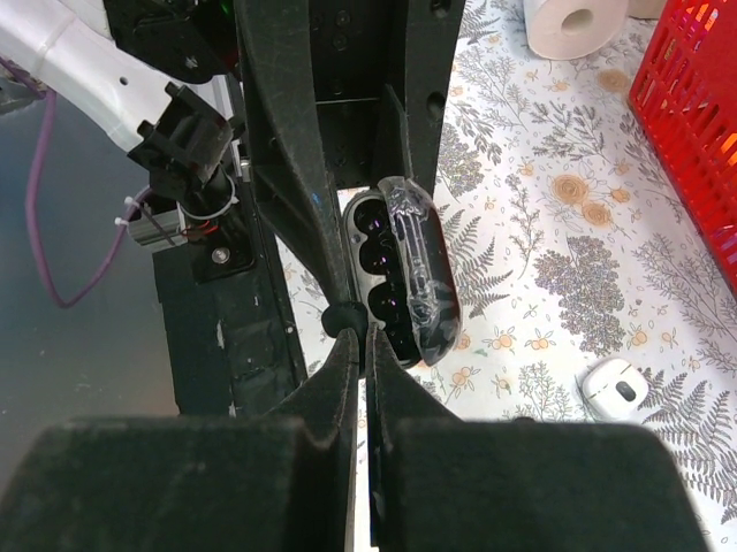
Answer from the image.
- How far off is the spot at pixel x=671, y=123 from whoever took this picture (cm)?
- ~47.8 centimetres.
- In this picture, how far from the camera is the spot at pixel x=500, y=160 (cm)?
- ~53.1 centimetres.
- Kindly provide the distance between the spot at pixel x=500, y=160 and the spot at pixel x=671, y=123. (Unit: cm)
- ~17.9 centimetres.
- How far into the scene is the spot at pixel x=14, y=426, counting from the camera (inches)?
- ~17.5 inches.
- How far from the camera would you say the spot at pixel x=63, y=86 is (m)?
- ~0.360 metres.
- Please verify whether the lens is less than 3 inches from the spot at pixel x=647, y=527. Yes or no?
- Yes.
